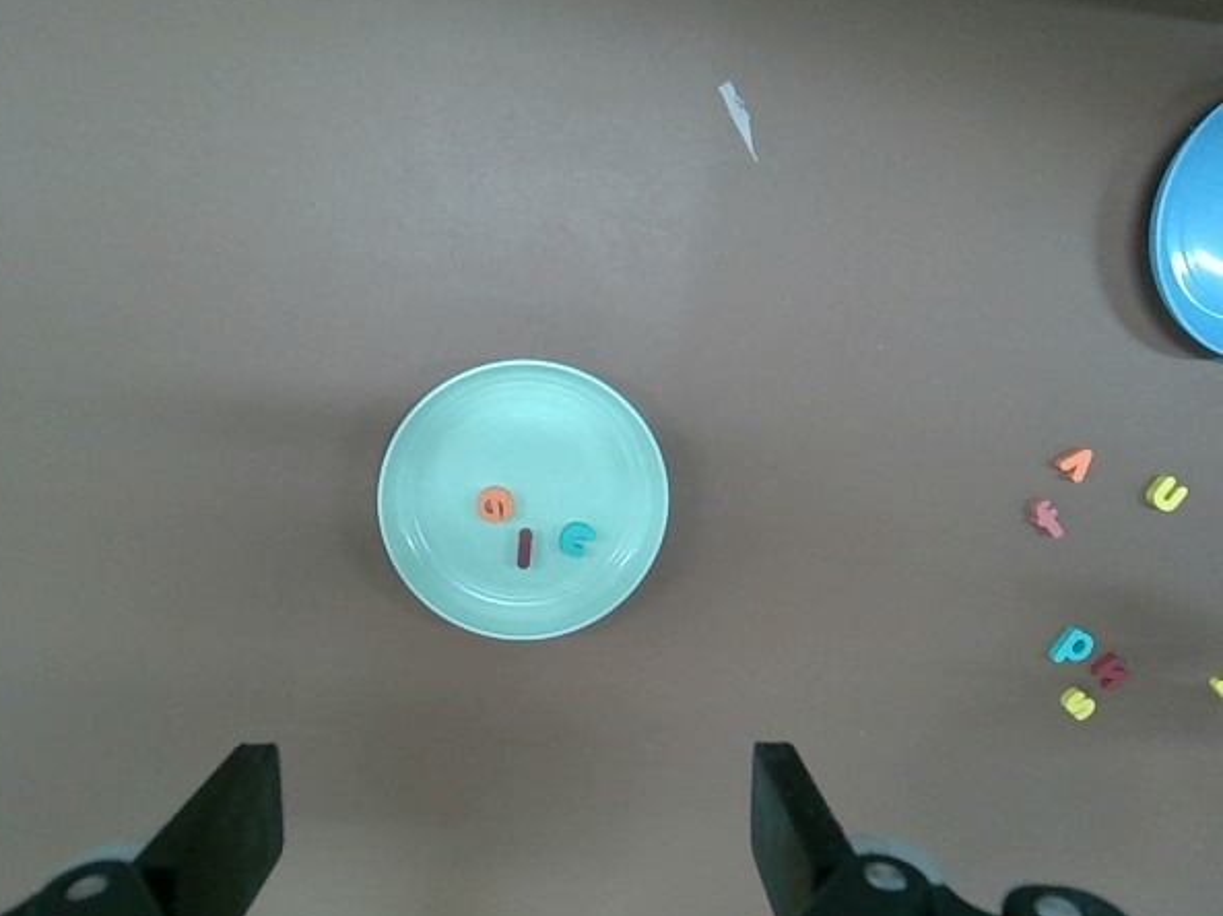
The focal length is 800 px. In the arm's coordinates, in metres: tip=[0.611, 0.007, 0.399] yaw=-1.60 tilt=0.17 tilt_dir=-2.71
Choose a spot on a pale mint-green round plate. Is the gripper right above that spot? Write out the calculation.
Pale mint-green round plate: at (543, 430)
Going straight down, the gripper lands at: (510, 413)
Gap right in the picture ≈ 0.022 m
Gap up in the picture ≈ -0.012 m
Picture right, in the arm's axes = (cos(yaw), sin(yaw)) = (cos(-1.60), sin(-1.60)) = (-0.029, -1.000)
Picture up, in the arm's axes = (-sin(yaw), cos(yaw)) = (1.000, -0.029)
Move = gap right × picture right + gap up × picture up = 0.022 × (-0.029, -1.000) + (-0.012) × (1.000, -0.029) = (-0.013, -0.022) m
Goal = tip + move = (0.611, 0.007) + (-0.013, -0.022) = (0.598, -0.015) m
Length of the move = √((-0.013)² + (-0.022)²) = 0.026 m
Lined up (within 0.02 m)? 0.026 ≥ 0.02, so no
